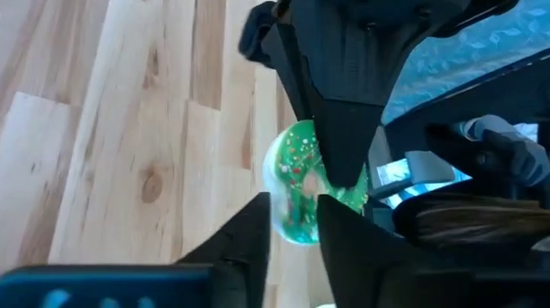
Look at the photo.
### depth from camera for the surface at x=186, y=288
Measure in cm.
Approximately 3.4 cm.

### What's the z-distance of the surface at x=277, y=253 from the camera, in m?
Around 0.345 m.

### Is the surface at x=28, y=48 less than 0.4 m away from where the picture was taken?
Yes

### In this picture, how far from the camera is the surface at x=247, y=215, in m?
Looks like 0.084 m.

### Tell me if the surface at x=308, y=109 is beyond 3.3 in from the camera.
Yes

